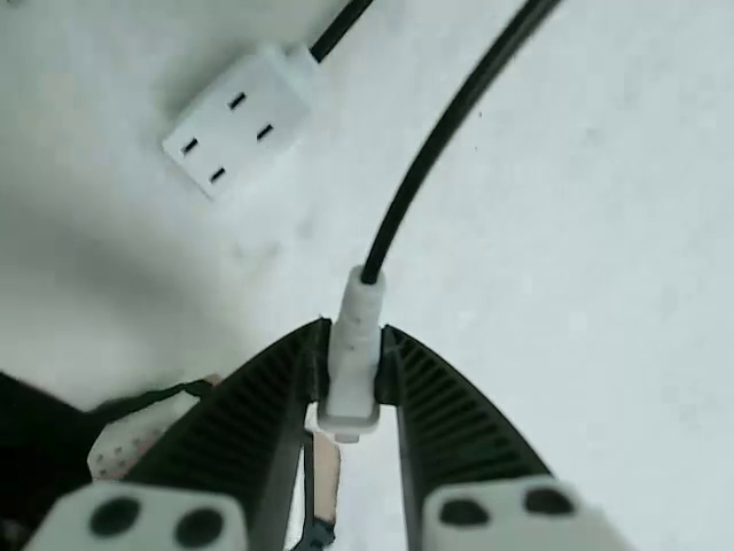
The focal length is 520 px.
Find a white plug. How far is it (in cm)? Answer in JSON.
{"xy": [243, 121], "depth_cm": 16.6}
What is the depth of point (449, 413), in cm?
10.1
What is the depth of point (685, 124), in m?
0.180
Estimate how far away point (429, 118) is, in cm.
18.1
